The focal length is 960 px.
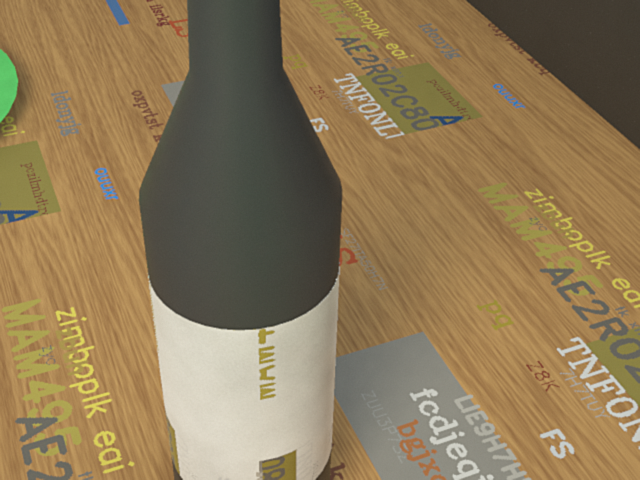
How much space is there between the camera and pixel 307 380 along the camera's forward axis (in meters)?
0.386

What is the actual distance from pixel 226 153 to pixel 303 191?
0.103 ft

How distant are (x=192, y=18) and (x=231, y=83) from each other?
24 mm

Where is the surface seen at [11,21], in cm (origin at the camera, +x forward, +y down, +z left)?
(85.2, -19.4, 27.3)

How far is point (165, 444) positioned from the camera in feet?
1.637

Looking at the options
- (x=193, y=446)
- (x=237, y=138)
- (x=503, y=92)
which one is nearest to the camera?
(x=237, y=138)

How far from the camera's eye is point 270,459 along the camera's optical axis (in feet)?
1.330

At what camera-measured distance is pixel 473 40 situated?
2.761ft

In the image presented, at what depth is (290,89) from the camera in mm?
330

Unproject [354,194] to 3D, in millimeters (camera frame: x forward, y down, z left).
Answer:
(667, -32, -24)

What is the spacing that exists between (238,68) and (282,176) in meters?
0.041

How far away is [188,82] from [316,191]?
5.8 centimetres

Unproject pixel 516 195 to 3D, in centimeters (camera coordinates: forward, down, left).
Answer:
(67.0, -3.1, -13.7)

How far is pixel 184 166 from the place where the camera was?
327 mm

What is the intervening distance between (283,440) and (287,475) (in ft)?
0.082

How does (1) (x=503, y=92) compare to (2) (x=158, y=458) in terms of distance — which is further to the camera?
(1) (x=503, y=92)

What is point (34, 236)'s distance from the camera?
24.62 inches

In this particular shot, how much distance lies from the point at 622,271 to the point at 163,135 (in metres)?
0.371

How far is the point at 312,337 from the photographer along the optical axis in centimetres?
37.3

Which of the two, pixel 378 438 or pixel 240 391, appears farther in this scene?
pixel 378 438

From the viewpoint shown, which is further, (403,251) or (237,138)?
(403,251)

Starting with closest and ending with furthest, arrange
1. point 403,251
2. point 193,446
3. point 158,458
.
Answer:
point 193,446 < point 158,458 < point 403,251

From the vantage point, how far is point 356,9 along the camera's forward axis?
0.883m
